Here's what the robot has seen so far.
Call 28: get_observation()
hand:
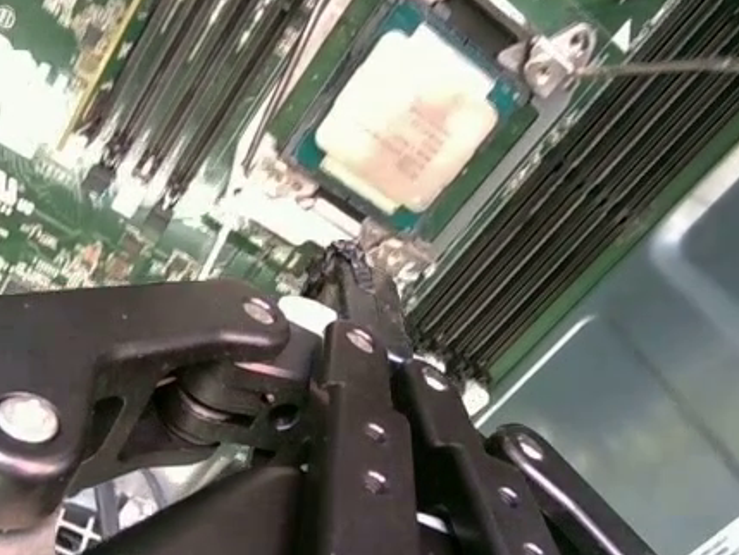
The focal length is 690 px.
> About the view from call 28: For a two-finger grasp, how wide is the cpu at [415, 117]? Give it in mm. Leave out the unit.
44
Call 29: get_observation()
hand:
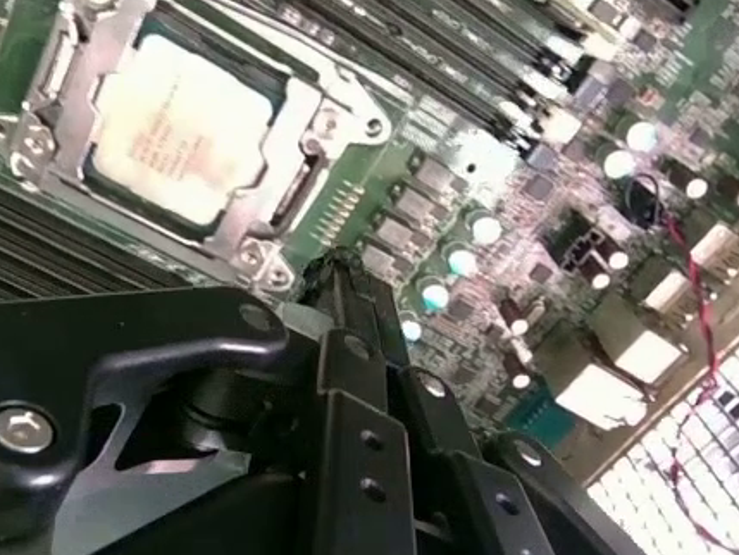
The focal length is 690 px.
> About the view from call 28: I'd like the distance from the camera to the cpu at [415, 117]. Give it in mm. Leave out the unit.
200
